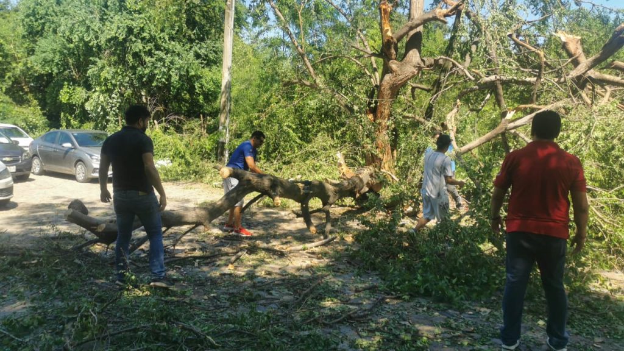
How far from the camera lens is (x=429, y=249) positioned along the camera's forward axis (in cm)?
579

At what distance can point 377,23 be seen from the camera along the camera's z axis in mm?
12375

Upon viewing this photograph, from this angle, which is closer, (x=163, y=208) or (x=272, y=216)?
(x=163, y=208)

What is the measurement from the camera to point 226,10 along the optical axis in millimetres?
13867

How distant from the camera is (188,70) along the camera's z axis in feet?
62.6

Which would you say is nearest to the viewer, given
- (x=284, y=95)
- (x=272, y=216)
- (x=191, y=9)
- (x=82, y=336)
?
(x=82, y=336)

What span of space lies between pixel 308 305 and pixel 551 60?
7.05m

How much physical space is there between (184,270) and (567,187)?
4313 mm

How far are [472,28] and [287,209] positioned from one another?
527 centimetres

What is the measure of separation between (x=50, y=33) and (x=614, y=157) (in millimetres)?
23515

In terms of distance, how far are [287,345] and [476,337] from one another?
167cm

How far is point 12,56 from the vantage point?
88.6ft

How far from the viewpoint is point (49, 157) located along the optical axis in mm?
14867

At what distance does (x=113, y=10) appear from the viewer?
18.8 meters

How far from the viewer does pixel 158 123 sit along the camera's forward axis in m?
21.2

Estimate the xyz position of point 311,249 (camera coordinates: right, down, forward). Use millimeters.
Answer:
(-5, 1098, 7348)

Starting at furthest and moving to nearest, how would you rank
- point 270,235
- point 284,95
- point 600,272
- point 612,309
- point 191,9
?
1. point 191,9
2. point 284,95
3. point 270,235
4. point 600,272
5. point 612,309

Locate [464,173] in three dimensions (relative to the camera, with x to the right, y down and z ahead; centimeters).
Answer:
(240, -2, 783)

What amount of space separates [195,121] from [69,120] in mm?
8302

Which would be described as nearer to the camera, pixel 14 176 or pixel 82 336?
pixel 82 336

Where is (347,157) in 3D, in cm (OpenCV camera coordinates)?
(79, -41, 1118)

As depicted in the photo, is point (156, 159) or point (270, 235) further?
point (156, 159)

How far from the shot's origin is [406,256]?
20.5 ft
